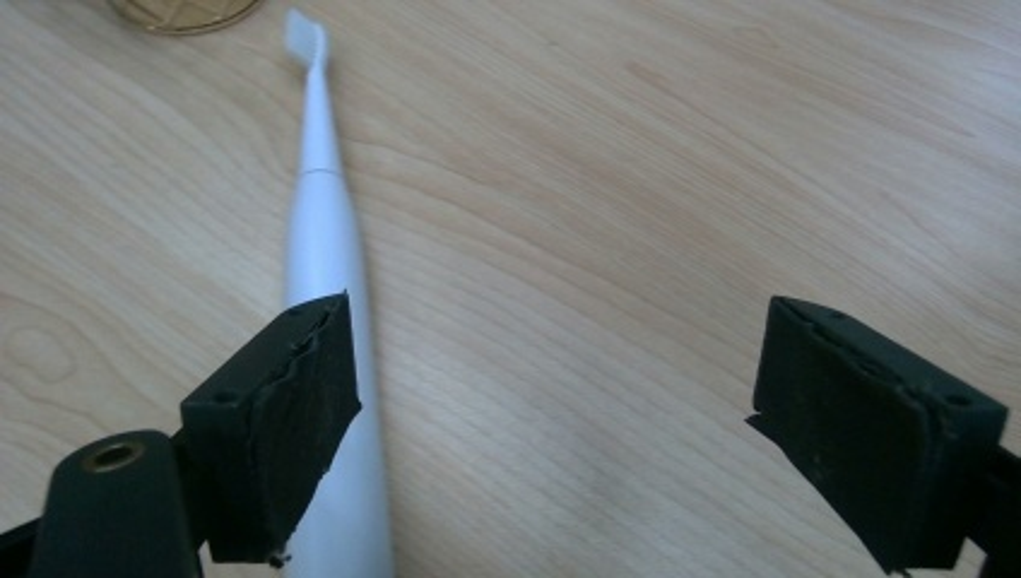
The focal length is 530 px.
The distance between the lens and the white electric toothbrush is thirteen centimetres.
